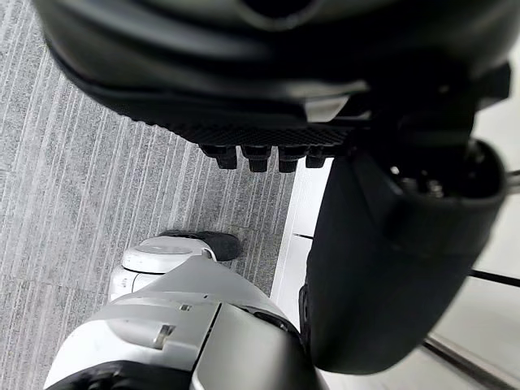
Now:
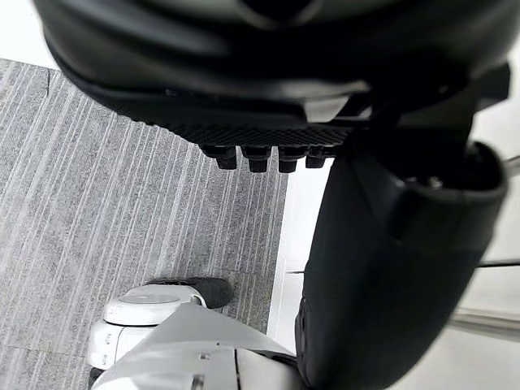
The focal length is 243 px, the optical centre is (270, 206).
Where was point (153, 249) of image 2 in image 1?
[165, 202]
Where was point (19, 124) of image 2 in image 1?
[27, 69]
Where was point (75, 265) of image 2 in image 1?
[93, 214]
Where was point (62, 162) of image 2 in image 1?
[72, 110]
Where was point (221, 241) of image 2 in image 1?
[231, 198]
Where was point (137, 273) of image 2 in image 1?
[151, 224]
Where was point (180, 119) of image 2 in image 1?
on the gripper
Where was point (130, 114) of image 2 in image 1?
on the gripper
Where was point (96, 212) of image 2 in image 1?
[109, 163]
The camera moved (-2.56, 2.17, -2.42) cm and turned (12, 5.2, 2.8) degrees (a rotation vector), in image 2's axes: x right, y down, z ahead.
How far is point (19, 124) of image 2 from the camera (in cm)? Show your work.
Same point in image 1: (27, 69)
Lens distortion: too large to triangulate
Depth by eye ≈ 57.1 cm
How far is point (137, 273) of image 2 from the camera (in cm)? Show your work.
Same point in image 1: (151, 224)
Lens distortion: small
With the camera's turn undone = (151, 224) rotated by (-12, -5.2, -2.8) degrees = (119, 286)
Shift in x = 119 − 137 = -18 px
Pixels from centre = 119 − 270 = -151 px
Depth = (focal length × move right − pixels from centre × move ahead) / shift = (243 × (-2.56) − (-151) × (-2.42)) / (-18) = (-622.08 − 365.42) / (-18) = -987.5 / (-18) = 54.9 cm
